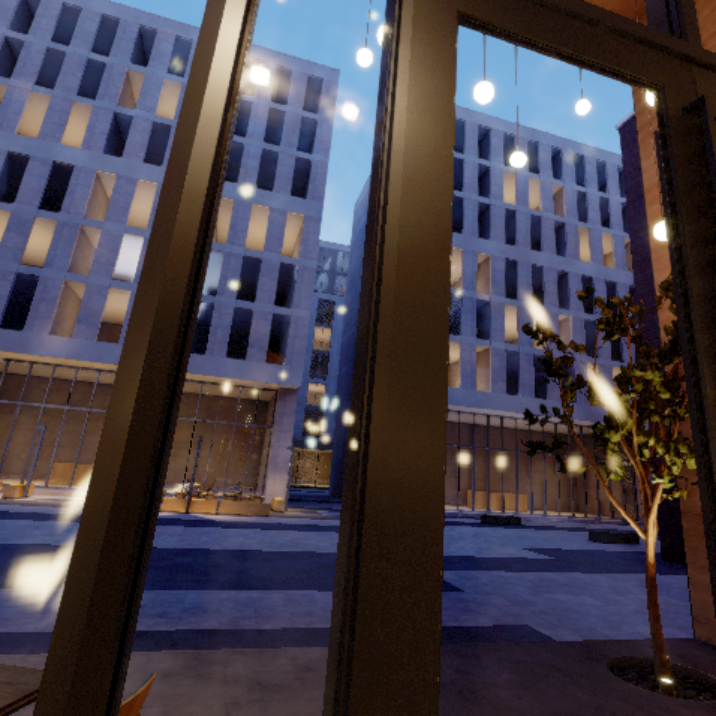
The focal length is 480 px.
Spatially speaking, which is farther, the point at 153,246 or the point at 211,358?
the point at 211,358

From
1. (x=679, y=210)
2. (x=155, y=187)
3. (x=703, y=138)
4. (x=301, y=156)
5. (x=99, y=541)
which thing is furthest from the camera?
(x=301, y=156)

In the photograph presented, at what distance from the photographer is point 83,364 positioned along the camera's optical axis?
79.7ft

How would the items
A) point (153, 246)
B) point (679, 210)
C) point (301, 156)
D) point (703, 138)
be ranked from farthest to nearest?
1. point (301, 156)
2. point (703, 138)
3. point (679, 210)
4. point (153, 246)

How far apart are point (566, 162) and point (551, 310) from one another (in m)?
12.1

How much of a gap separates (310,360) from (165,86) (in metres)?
29.9

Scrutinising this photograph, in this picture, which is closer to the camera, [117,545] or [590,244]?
[117,545]

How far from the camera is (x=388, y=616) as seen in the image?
126 cm

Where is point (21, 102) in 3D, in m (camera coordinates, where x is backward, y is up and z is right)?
(-24.59, 13.34, -17.43)

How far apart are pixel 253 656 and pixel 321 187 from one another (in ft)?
88.2

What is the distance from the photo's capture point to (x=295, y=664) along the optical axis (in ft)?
14.6

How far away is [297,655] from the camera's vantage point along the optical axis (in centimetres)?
466

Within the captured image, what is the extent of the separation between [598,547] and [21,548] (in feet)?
57.7

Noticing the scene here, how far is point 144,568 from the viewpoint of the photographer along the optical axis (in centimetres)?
121

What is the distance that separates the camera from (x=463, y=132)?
3335cm

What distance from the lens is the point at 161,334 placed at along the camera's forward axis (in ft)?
3.98

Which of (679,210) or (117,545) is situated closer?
(117,545)

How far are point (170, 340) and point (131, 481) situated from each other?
33 centimetres

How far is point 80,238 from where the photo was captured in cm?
2464

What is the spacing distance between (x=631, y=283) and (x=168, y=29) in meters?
34.5

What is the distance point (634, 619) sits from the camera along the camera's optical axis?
8.28m

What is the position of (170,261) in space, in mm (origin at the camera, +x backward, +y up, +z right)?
(-1252, 256, -487)

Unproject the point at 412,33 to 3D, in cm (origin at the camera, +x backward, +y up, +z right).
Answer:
(-166, 120, 20)
